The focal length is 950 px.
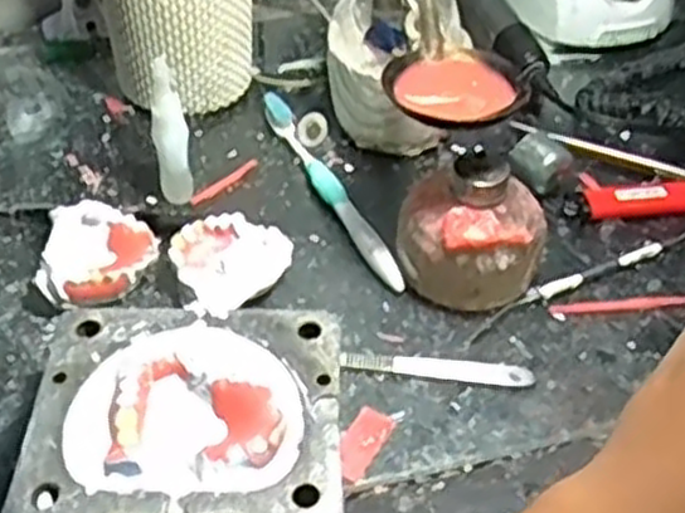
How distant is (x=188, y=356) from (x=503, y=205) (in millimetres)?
175

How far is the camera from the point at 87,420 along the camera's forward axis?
39.2 centimetres

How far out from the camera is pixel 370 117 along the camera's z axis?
570 millimetres

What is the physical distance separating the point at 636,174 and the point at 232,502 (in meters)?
0.343

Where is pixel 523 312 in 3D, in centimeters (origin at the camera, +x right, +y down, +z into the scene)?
(9.4, 2.9, 49.7)

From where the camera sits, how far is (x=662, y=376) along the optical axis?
0.409 m

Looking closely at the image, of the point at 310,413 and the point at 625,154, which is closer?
the point at 310,413

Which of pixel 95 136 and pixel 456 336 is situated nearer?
pixel 456 336

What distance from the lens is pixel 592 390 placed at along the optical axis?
46.1 cm

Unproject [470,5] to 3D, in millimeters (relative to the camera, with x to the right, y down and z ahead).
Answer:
(88, -173, 657)

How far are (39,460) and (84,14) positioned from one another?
39.0cm

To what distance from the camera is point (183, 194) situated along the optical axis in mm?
552

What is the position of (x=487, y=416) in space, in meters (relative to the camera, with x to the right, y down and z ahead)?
(0.068, 0.075, 0.446)

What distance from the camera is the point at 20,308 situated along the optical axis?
48.8 cm

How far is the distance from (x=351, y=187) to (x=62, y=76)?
22.4cm

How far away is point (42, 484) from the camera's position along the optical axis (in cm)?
36.9

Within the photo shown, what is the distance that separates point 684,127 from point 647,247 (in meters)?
0.111

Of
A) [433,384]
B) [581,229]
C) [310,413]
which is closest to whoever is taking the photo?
[310,413]

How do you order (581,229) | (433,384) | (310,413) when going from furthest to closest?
(581,229)
(433,384)
(310,413)

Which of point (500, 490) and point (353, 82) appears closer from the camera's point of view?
point (500, 490)

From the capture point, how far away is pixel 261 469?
37.8 cm

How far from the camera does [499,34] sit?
616 mm

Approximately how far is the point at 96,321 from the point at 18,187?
0.167 metres
